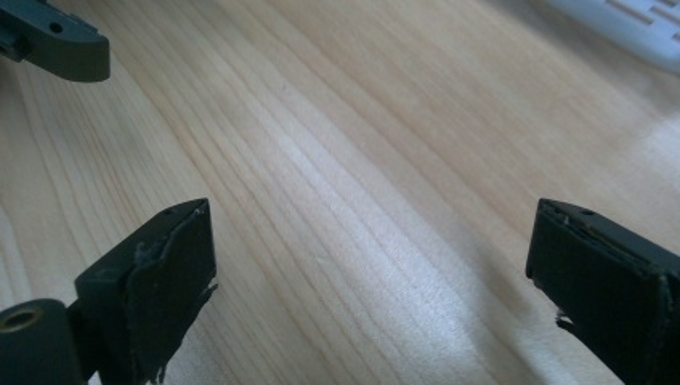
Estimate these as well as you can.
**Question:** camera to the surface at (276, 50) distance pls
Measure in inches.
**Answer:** 6.4 inches

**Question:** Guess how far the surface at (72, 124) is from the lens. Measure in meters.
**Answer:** 0.150 meters

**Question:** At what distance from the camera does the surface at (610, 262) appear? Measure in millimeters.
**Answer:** 66 millimeters

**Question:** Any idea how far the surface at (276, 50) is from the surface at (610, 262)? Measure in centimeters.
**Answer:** 14.9 centimeters

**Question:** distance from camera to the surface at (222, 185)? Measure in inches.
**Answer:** 5.2 inches

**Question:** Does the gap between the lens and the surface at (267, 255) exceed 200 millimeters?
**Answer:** Nope

